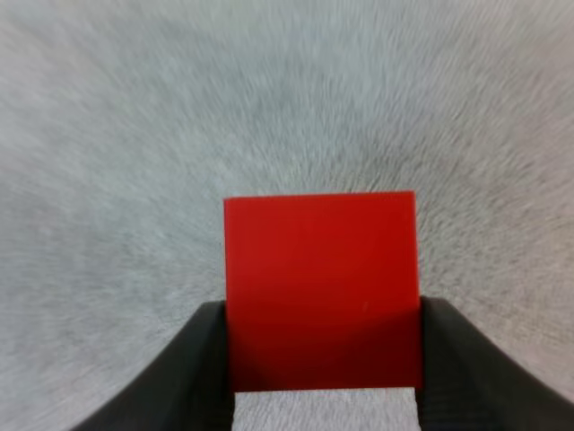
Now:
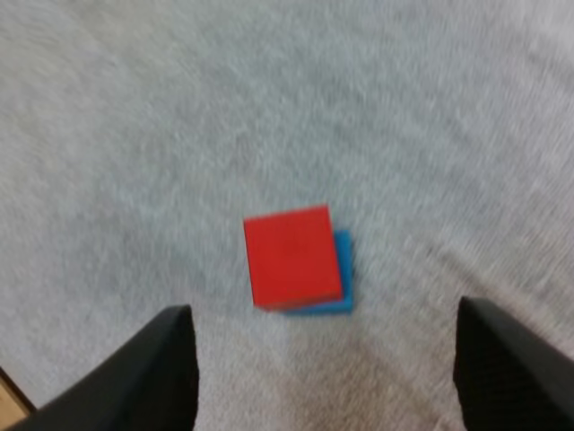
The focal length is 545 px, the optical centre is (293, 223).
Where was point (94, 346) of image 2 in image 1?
out of view
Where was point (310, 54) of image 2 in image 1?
out of view
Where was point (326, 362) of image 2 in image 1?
out of view
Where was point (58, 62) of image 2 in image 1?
out of view
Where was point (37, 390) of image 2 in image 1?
out of view
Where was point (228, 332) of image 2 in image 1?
out of view
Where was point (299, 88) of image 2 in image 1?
out of view
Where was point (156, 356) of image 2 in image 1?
on the gripper
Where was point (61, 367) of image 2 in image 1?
out of view
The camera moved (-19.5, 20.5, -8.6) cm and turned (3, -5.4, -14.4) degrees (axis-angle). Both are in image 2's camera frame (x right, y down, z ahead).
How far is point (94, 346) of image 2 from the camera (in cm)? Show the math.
In image 1: out of view, so can't triangulate
Depth by eye ~ 31.5 cm
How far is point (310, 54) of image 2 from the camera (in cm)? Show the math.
In image 1: out of view, so can't triangulate
Depth by eye ~ 34.2 cm
